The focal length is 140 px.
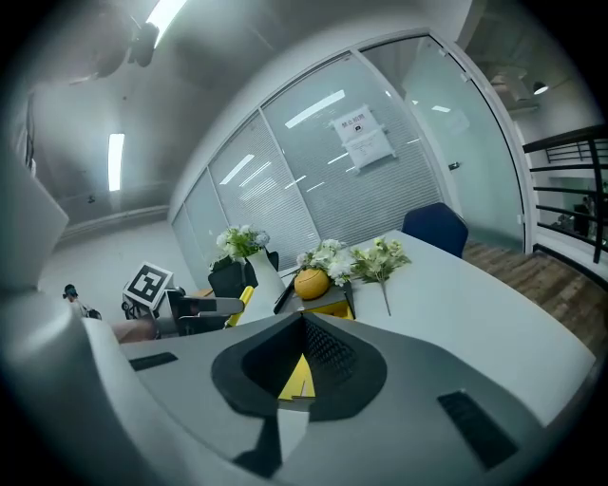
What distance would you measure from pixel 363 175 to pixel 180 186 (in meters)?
3.190

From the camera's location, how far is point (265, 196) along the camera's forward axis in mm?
1452

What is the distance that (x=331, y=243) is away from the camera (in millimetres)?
440

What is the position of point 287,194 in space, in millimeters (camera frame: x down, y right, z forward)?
(-467, -156, 1340)

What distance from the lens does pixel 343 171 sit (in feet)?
3.561

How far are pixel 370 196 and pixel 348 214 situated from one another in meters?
0.236

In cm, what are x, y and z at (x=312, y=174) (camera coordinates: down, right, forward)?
(-60.4, 7.5, 119.7)

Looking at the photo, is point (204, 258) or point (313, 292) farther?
point (204, 258)

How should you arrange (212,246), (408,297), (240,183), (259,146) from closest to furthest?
1. (408,297)
2. (259,146)
3. (240,183)
4. (212,246)

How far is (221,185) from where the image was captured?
169.4 centimetres

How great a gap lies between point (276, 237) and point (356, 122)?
130.1 centimetres

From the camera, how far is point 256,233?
0.493 meters

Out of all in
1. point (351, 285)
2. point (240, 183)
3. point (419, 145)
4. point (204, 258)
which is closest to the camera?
point (351, 285)

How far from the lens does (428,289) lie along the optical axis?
27.0 cm

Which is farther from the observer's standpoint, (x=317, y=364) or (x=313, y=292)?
(x=313, y=292)

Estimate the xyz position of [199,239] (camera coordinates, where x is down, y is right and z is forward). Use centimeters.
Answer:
(-4.8, -186.0, 225.4)

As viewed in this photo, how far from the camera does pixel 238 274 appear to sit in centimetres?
170.7

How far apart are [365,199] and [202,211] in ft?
7.633

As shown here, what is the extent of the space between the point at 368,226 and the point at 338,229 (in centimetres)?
25.1

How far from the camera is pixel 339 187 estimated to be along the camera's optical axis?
44.63 inches

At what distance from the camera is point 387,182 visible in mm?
975

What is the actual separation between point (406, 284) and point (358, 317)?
0.162 metres

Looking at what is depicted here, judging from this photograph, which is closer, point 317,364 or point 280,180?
point 317,364
